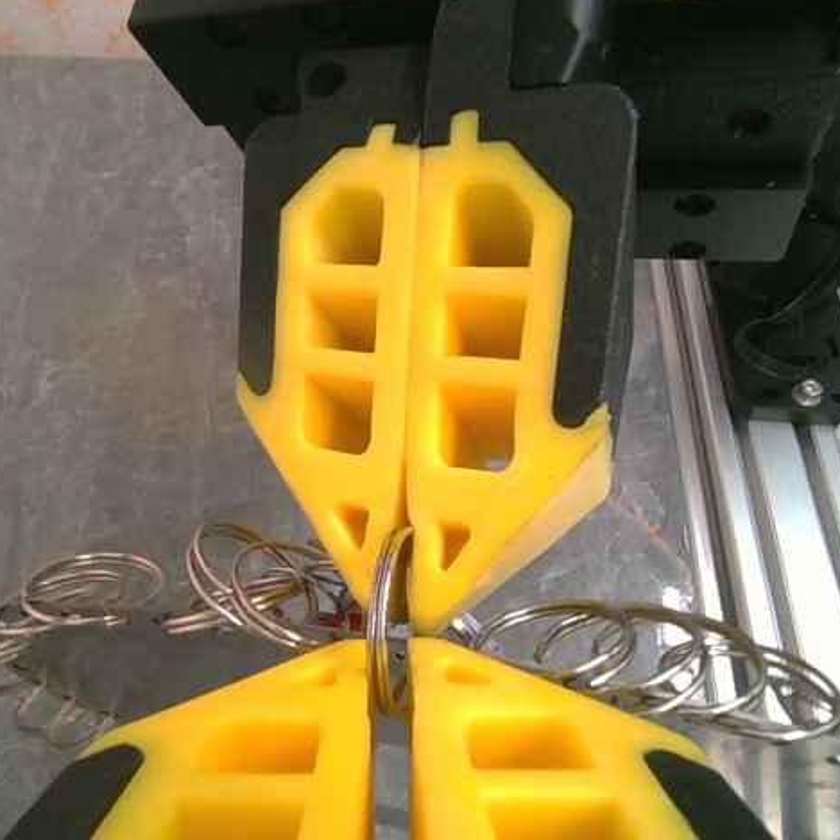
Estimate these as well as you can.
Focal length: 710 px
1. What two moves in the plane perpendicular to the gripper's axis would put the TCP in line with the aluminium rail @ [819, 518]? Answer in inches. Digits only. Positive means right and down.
8, 4
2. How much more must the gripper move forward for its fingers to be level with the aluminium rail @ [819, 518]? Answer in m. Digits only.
0.20
